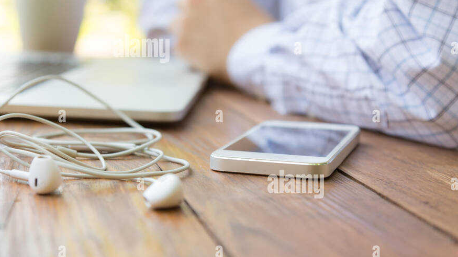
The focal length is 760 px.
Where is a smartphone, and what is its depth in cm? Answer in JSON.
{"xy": [288, 149], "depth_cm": 46.4}
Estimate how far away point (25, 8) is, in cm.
84.0
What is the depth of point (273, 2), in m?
1.00
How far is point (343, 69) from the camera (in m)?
0.56
